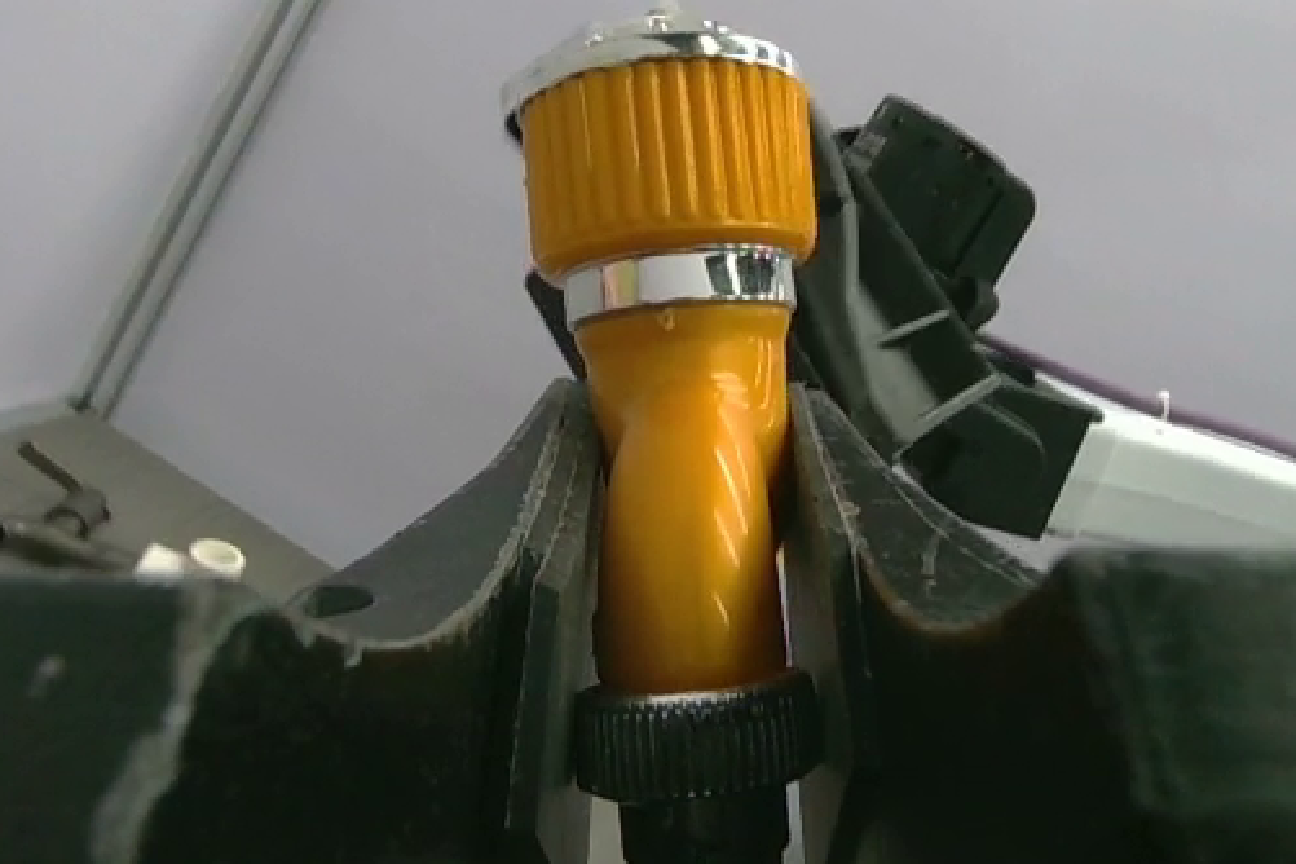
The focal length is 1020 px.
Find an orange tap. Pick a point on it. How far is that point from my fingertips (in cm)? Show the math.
Where the fingertips would meet: pixel (695, 409), depth ~ 14.9 cm
Orange tap: pixel (660, 122), depth ~ 12.3 cm
Ahead = object depth - fingertip depth = 12.3 - 14.9 = -2.6 cm
Right of the fingertips ~ -0.4 cm
Down from the fingertips ~ -3.8 cm
Straight-line distance = sqrt(ahead**2 + right**2 + down**2) = sqrt((-2.6)**2 + (-0.4)**2 + (-3.8)**2) = 4.6 cm
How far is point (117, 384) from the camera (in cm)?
86.1
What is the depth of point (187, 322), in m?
0.857
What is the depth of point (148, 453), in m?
0.818
